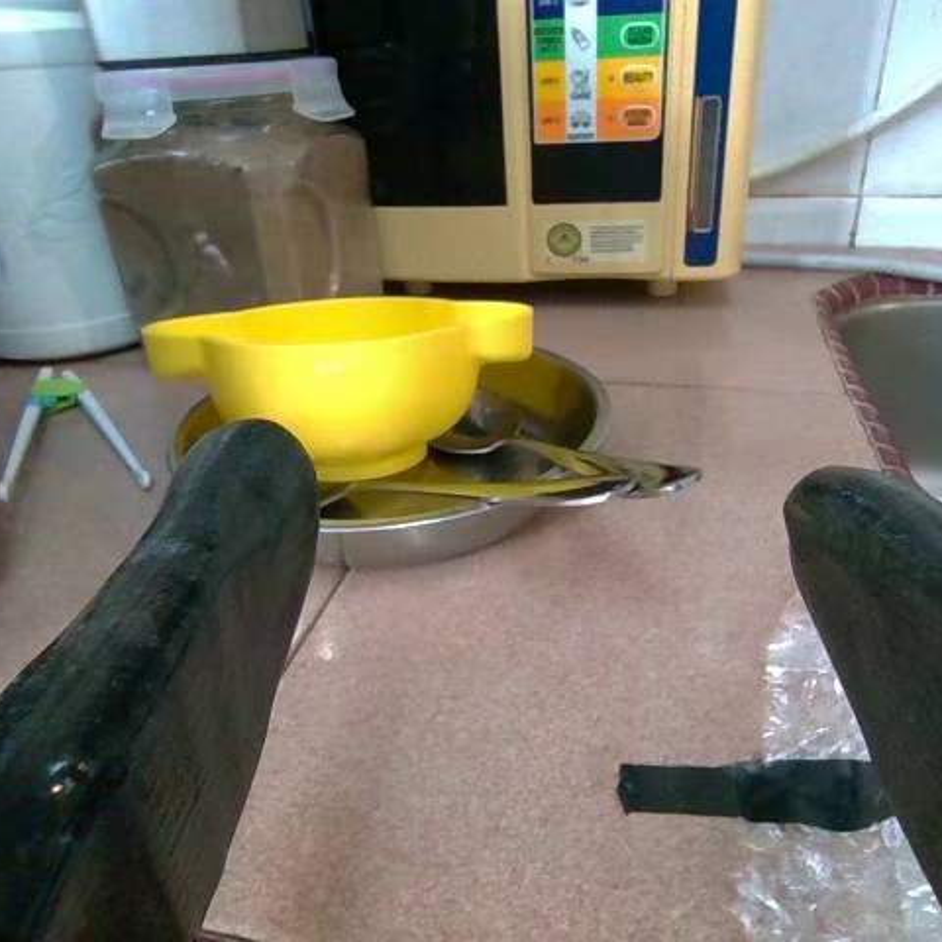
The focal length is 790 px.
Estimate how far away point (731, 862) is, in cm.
16.6
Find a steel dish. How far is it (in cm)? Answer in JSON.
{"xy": [562, 415], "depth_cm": 32.2}
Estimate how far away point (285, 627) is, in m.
0.092
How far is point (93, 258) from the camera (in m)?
0.415
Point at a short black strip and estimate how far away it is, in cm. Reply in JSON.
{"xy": [738, 789], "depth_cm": 18.0}
